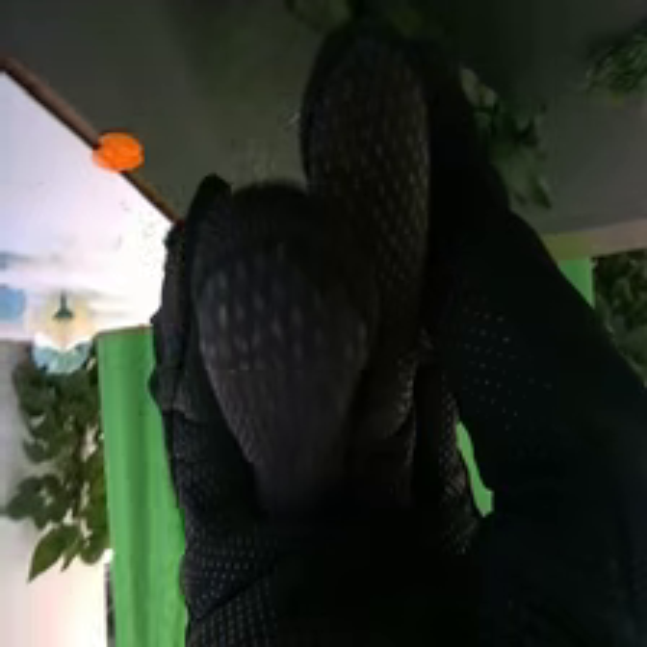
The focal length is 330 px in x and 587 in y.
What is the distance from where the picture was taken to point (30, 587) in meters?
2.465

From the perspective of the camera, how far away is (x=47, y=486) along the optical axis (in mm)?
2499

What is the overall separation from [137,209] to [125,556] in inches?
56.60

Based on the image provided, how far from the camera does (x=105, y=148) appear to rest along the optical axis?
0.401 feet

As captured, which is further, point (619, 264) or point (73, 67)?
point (619, 264)

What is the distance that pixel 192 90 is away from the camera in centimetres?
10.7

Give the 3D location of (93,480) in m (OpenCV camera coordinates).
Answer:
(-1.907, 0.735, 2.649)

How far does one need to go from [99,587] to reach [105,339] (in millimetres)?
2552

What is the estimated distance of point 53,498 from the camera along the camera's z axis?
8.239 ft

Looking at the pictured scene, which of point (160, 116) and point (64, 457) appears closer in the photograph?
point (160, 116)

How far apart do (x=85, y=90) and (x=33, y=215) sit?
87 mm

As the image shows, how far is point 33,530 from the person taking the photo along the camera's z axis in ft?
8.161

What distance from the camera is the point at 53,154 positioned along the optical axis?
120 millimetres

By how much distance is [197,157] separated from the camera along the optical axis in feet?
0.450

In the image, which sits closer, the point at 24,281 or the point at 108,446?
the point at 24,281

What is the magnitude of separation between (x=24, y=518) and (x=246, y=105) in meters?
3.340

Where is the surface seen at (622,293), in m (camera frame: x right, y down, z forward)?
(2.126, -0.115, 2.326)
